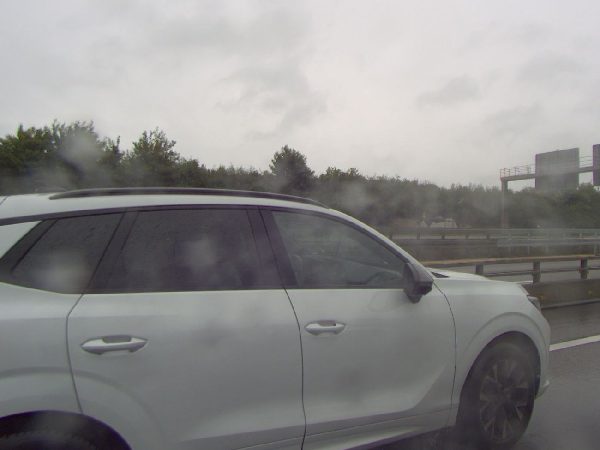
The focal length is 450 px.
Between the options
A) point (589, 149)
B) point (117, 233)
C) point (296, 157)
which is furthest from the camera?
point (589, 149)

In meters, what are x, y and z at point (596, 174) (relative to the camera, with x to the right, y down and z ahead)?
(31.09, -5.09, 47.75)

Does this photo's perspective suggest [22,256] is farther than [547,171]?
No

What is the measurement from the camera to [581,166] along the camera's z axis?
1889 inches

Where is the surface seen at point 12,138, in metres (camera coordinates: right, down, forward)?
(-20.60, -5.96, 32.30)

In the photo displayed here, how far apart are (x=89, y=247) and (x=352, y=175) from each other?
46475 millimetres

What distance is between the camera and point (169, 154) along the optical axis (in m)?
38.8

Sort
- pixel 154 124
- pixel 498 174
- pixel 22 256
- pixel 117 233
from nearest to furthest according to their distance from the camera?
pixel 22 256 → pixel 117 233 → pixel 154 124 → pixel 498 174

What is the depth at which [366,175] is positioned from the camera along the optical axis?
172 ft

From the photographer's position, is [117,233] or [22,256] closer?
[22,256]

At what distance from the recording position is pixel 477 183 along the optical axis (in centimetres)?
5893

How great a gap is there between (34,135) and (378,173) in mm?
35474

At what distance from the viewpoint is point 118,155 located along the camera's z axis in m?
36.3

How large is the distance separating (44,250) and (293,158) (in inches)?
1694

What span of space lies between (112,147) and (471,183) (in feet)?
144

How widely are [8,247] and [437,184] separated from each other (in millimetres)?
58511

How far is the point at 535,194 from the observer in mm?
63918

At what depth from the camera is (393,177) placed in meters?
50.8

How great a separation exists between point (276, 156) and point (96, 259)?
43.3 meters

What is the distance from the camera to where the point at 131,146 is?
38370 mm

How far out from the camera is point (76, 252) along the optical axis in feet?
6.22

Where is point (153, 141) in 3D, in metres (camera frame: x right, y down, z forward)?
(-12.11, -6.65, 37.42)

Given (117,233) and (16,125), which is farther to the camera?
(16,125)
